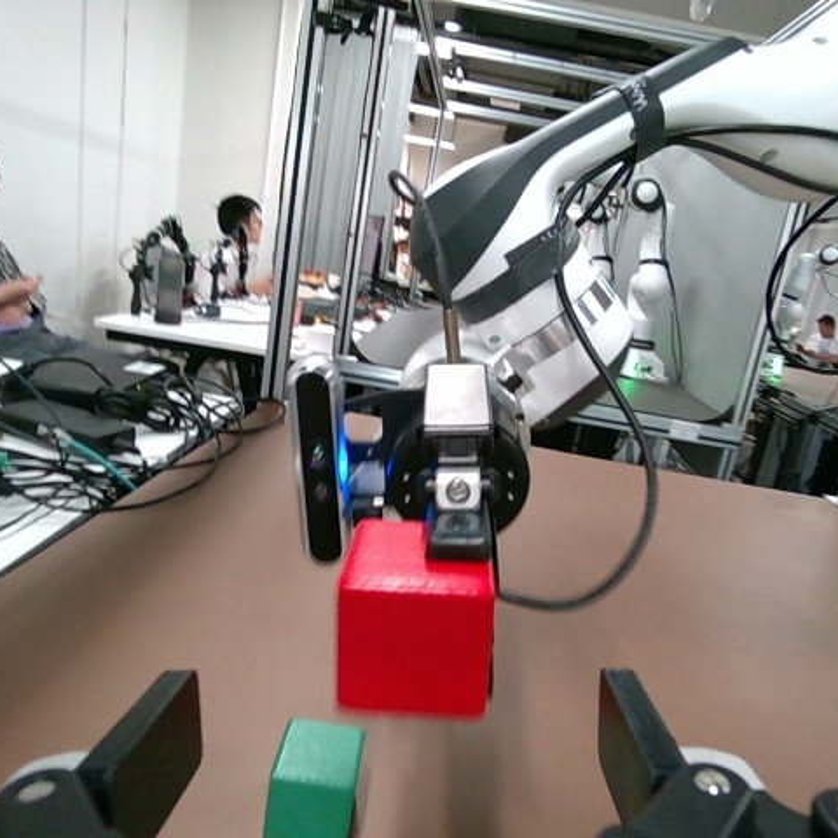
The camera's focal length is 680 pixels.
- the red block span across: 6.4 cm
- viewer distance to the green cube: 39.5 cm
